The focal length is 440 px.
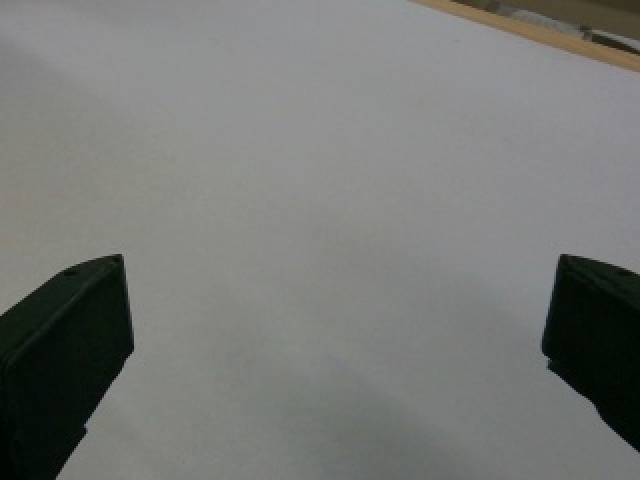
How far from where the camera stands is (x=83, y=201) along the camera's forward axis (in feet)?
0.614

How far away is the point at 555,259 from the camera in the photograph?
0.187 meters

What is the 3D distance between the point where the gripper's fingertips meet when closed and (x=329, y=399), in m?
0.050

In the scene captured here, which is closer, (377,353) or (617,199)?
(377,353)

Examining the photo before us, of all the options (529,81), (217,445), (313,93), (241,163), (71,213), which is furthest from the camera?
(529,81)

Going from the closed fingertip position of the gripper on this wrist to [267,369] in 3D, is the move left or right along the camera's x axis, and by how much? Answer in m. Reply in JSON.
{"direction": "left", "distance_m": 0.020}

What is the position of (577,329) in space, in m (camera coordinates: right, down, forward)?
(0.049, 0.017, 0.086)

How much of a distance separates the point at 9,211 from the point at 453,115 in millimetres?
235

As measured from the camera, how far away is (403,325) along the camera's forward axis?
0.520ft

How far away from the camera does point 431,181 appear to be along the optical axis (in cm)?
21.6

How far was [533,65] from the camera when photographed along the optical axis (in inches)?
12.31

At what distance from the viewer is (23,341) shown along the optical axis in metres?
0.059

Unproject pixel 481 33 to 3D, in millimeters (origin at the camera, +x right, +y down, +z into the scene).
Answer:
(126, -162, 346)

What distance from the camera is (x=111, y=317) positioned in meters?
0.080

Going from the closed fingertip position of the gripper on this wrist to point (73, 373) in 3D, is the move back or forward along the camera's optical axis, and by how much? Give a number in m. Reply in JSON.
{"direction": "back", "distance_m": 0.044}

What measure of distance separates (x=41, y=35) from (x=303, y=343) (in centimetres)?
29.9

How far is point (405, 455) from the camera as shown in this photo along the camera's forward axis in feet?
0.420

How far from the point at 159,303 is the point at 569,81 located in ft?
0.980

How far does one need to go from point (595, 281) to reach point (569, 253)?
12.2 centimetres

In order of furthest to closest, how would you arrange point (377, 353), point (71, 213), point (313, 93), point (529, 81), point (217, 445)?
1. point (529, 81)
2. point (313, 93)
3. point (71, 213)
4. point (377, 353)
5. point (217, 445)

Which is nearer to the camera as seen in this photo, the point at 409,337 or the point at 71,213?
the point at 409,337

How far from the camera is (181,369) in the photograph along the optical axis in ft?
0.457

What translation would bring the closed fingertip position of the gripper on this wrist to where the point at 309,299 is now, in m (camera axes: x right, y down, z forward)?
(-0.007, 0.016, 0.050)

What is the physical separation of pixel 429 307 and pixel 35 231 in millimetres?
161

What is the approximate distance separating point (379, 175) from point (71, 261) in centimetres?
14.2

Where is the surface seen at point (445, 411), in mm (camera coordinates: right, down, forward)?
(39, 54, 138)
